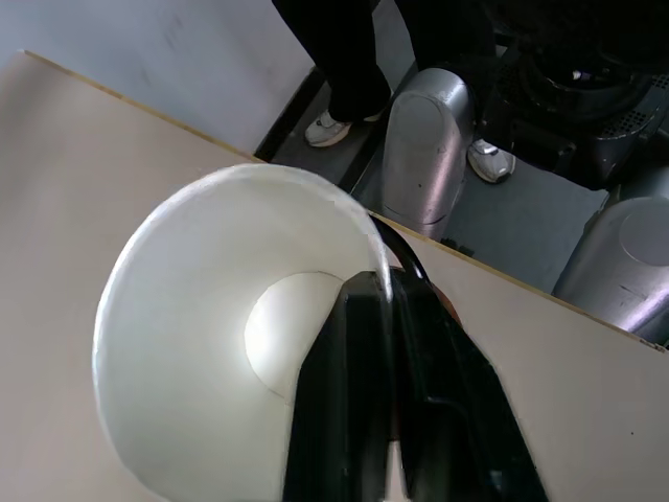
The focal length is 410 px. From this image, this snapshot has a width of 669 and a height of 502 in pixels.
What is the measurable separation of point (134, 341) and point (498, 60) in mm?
390

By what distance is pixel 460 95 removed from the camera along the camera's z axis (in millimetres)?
374

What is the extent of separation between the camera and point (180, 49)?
2.556ft

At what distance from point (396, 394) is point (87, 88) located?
1.486 feet

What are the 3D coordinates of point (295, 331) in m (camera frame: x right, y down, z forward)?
(-0.014, 0.028, 0.148)

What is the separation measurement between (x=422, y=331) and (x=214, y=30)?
91.2cm

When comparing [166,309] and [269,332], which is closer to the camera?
[166,309]

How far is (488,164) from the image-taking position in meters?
0.957

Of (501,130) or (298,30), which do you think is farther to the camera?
(298,30)

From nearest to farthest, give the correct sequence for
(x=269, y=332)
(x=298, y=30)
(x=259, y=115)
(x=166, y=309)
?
1. (x=166, y=309)
2. (x=269, y=332)
3. (x=298, y=30)
4. (x=259, y=115)

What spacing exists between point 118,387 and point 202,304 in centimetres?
3.6

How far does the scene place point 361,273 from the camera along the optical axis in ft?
0.284

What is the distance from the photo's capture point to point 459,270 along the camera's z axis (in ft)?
0.851

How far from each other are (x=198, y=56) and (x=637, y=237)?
0.802m

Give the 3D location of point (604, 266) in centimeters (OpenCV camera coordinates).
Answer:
(23.9, 1.1, 36.1)

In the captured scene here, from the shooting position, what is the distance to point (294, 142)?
1.135 meters

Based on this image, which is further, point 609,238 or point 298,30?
point 298,30

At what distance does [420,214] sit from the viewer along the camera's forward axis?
18.93 inches

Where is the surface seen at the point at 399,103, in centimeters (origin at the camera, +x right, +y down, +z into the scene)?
(6.3, -14.5, 39.5)

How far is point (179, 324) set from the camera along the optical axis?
0.121 metres

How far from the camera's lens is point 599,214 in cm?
35.7

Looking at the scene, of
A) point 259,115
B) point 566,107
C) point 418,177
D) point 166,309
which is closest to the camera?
point 166,309
